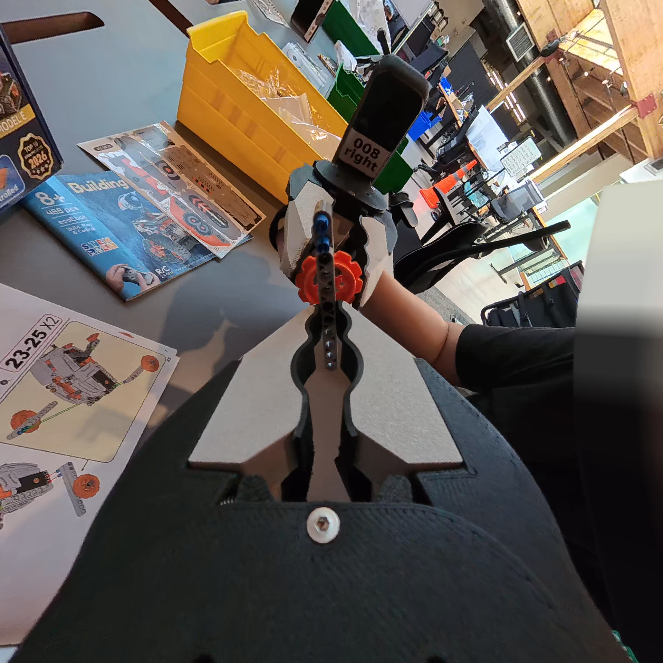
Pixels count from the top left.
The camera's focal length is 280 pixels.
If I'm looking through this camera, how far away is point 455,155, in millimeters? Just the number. 3916
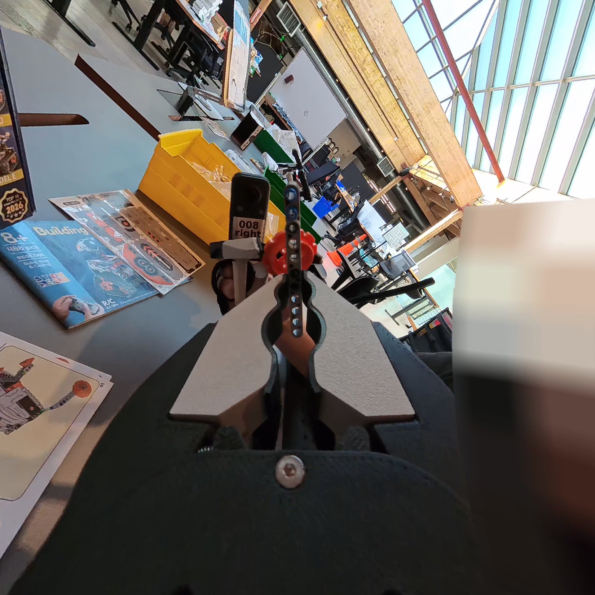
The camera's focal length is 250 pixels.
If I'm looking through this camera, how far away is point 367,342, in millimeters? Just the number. 86
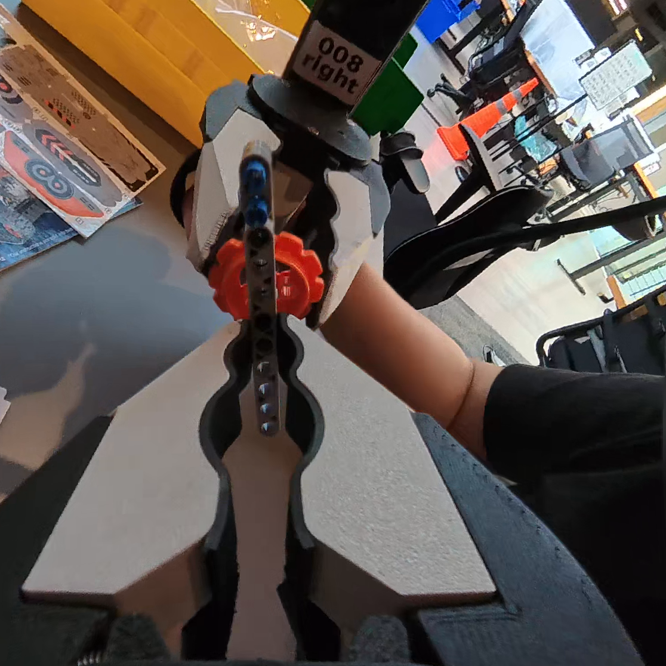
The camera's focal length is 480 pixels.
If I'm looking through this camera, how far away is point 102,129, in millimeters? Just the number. 382
